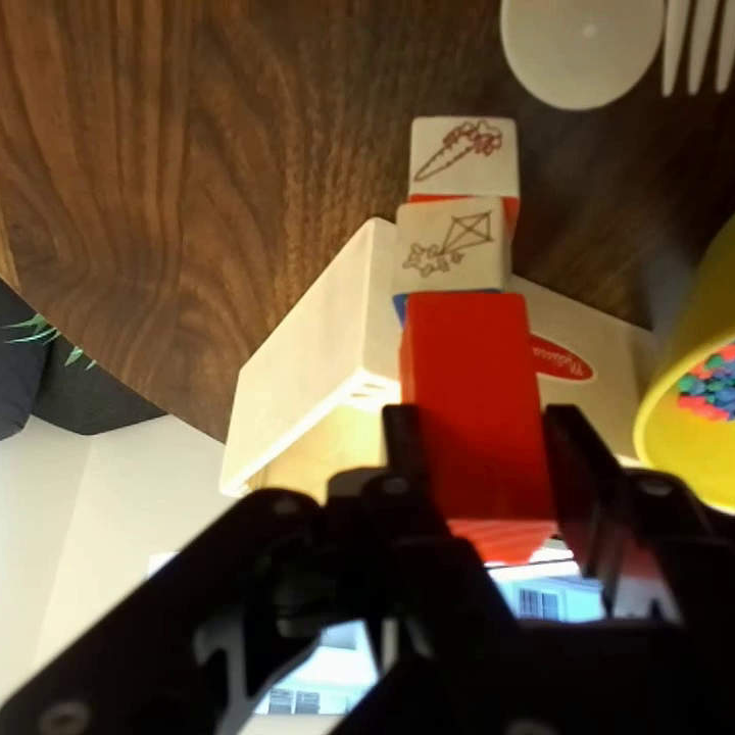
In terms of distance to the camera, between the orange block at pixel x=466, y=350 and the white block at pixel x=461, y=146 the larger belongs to the white block.
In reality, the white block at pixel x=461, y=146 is 2.9 cm wide.
